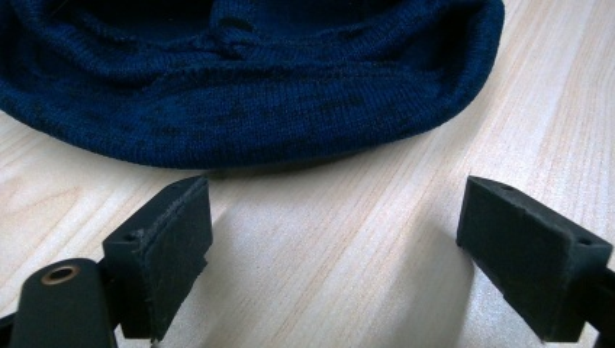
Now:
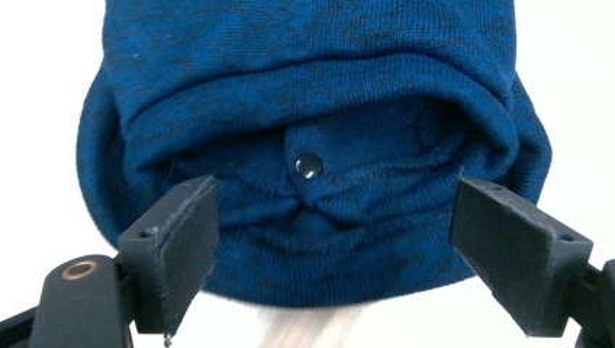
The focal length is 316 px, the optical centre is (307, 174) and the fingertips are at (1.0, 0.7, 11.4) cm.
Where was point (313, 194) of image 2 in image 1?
[232, 38]
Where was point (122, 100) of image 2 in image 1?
out of view
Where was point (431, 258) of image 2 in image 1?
[370, 102]
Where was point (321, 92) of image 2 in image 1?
out of view
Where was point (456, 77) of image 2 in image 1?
out of view
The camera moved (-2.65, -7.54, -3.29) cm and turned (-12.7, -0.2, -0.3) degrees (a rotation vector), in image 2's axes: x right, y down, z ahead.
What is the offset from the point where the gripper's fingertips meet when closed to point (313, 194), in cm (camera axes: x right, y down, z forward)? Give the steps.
Match in image 1: (232, 38)
Lens distortion: small
Without the rotation = (232, 38) rotated by (12.7, 0.2, 0.3) degrees = (224, -56)
Disparity in y = -56 - 194 = -250 px
Pixels from centre = -56 - 174 = -230 px
Depth = (focal length * move down - pixels from centre * move ahead) / disparity = (316 * (-7.54) - (-230) * (-3.29)) / (-250) = (-2382.64 - 756.7) / (-250) = -3139.34 / (-250) = 12.6 cm
Right of the camera = (x - centre x) * depth / focal length = (313 - 307) * 12.6 / 316 = 0.2 cm
Down from the camera = (y - centre y) * depth / focal length = (194 - 174) * 12.6 / 316 = 0.8 cm
From the fingertips = (right, down, depth) - fingertips = (0.2, 0.8, 12.6) - (1.0, 0.7, 11.4) = (-0.8, 0.1, 1.2) cm
Between the fingers? maybe
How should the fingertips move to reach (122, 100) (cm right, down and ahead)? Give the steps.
Match in image 1: out of view, so can't triangulate
Depth ≈ 12.0 cm
Right of the camera = (x - centre x) * depth / focal length = (122 - 307) * 12.0 / 316 = -7.0 cm
Down from the camera = (y - centre y) * depth / focal length = (100 - 174) * 12.0 / 316 = -2.8 cm
From the fingertips = (right, down, depth) - fingertips = (-7.0, -2.8, 12.0) - (1.0, 0.7, 11.4) = (-8.0, -3.5, 0.6) cm
Between the fingers? no
